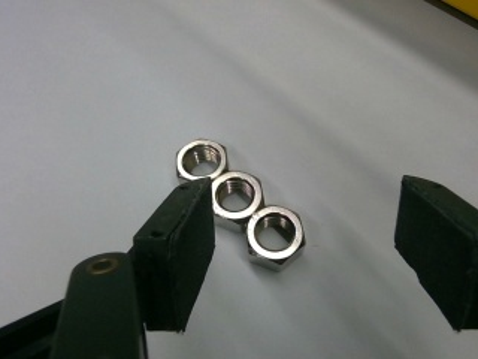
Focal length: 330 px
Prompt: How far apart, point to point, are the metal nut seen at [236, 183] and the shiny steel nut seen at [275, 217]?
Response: The distance of the metal nut seen at [236, 183] from the shiny steel nut seen at [275, 217] is about 2 centimeters.

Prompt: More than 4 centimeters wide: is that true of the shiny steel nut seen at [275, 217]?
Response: no

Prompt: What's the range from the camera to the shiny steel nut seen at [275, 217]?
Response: The z-distance from the camera to the shiny steel nut seen at [275, 217] is 12 centimeters.

